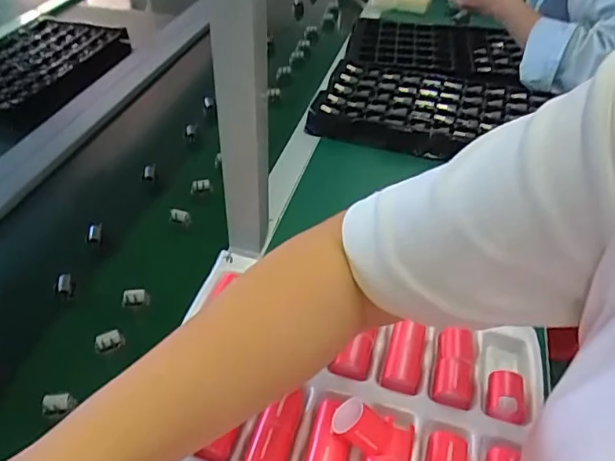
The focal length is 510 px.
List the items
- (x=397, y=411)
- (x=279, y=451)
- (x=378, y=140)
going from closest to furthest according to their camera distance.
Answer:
(x=279, y=451)
(x=397, y=411)
(x=378, y=140)

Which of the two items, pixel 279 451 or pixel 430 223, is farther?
pixel 279 451

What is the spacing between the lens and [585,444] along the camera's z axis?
0.241m

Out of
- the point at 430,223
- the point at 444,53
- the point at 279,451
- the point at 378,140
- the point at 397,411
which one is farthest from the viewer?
the point at 444,53

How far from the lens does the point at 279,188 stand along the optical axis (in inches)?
33.73

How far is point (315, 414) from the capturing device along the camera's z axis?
0.411 m

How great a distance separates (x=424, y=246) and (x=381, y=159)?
43.6 cm

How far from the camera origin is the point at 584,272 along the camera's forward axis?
274 millimetres

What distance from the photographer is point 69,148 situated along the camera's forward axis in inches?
31.03

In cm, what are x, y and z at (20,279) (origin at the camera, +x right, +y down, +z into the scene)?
(-51.5, 8.8, 87.2)

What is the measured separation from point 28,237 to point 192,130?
36.7 cm

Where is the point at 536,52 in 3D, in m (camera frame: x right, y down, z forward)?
(0.350, -0.273, 0.857)

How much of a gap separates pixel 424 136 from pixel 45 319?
2.422ft

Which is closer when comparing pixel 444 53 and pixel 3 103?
pixel 3 103

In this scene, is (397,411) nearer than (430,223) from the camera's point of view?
No

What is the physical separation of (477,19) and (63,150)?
2.622ft

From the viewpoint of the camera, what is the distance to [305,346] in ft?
1.034

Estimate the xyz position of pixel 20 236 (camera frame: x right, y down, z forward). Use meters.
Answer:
(-0.496, 0.011, 0.844)

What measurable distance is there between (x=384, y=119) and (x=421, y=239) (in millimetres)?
495

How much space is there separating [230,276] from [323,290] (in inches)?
8.59

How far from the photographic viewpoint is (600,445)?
23.3cm

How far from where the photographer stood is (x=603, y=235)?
257 millimetres

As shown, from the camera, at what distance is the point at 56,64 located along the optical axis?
934 mm
